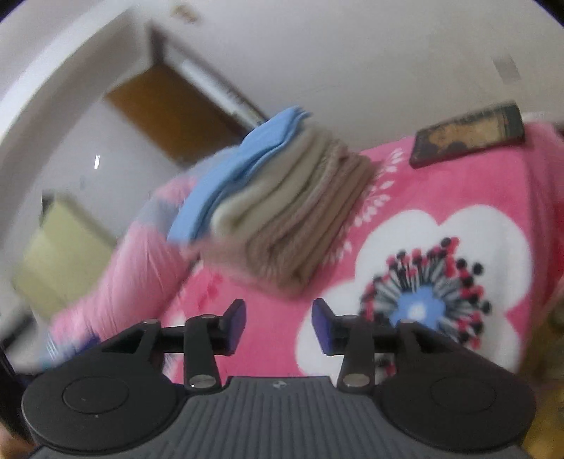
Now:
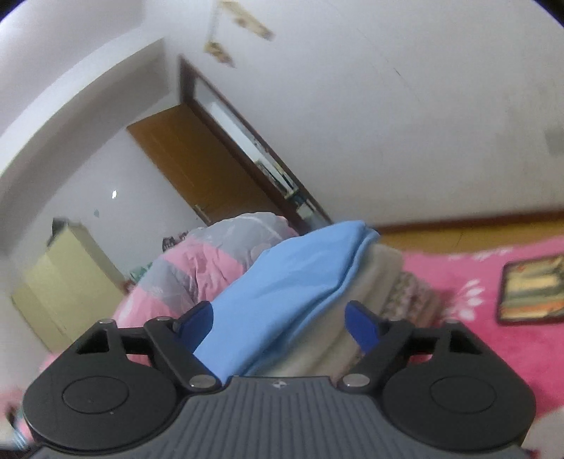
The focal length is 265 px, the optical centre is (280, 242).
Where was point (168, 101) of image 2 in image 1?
[141, 65]
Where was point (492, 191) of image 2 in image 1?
[453, 116]
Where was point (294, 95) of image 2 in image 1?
[260, 44]
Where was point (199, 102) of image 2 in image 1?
[170, 63]
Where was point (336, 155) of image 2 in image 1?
[305, 95]
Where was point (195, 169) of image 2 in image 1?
[173, 125]
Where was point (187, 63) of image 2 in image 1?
[156, 28]
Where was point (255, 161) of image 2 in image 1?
[230, 114]
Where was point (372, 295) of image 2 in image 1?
[302, 148]
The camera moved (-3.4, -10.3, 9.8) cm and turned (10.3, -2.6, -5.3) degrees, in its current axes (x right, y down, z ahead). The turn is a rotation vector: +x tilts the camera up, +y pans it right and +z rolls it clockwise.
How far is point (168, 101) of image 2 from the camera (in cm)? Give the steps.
Same point in image 1: (141, 65)
Lens distortion: too large to triangulate
Depth ~ 234.8 cm
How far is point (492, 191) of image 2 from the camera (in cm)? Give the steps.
Same point in image 1: (453, 116)
Lens distortion: too large to triangulate
Depth ~ 76.8 cm
